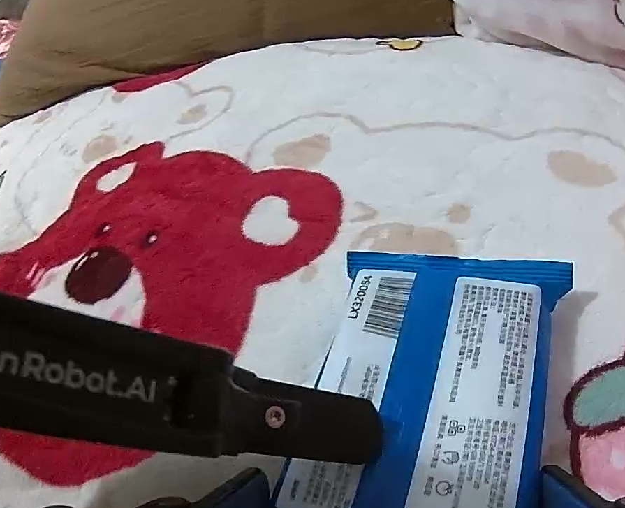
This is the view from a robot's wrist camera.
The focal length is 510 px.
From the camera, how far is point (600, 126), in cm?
24.6 cm from the camera.
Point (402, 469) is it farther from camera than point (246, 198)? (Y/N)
N
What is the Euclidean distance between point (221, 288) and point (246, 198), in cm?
Somewhere around 6.5 cm.
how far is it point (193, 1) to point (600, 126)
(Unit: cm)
Close to 37.4 cm.
